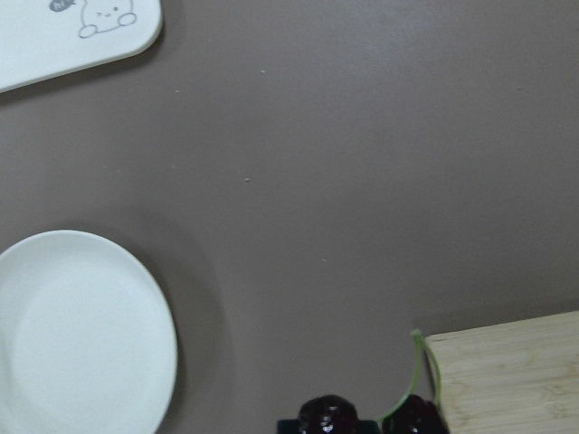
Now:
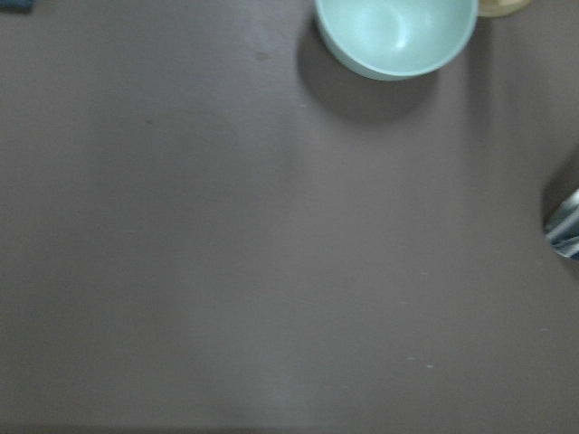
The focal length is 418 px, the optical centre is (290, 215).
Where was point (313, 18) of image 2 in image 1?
out of view
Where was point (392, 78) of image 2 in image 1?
out of view
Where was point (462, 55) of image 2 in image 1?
out of view
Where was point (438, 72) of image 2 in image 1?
out of view
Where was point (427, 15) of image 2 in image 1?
out of view
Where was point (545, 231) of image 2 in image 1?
out of view
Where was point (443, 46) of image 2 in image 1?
out of view
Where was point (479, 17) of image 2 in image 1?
out of view
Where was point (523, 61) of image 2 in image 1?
out of view
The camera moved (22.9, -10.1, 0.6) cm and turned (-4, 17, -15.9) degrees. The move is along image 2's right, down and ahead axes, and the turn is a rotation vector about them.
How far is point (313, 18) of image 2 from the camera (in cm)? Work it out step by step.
In image 1: out of view, so can't triangulate
Estimated depth ≈ 38.5 cm
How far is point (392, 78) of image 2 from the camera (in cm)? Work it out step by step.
In image 1: out of view, so can't triangulate
Estimated depth ≈ 35.6 cm
